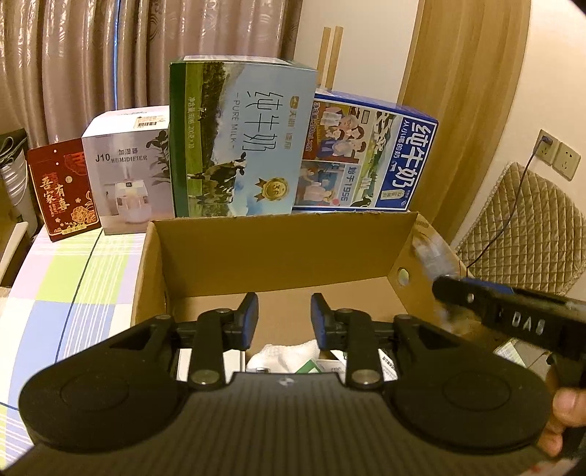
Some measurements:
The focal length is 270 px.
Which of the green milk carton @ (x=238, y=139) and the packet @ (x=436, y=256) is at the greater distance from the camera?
The green milk carton.

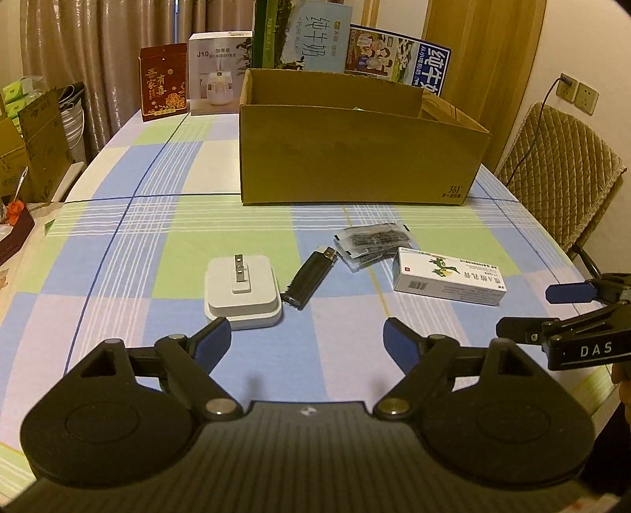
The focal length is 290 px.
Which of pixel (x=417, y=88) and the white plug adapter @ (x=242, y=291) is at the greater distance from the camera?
Pixel (x=417, y=88).

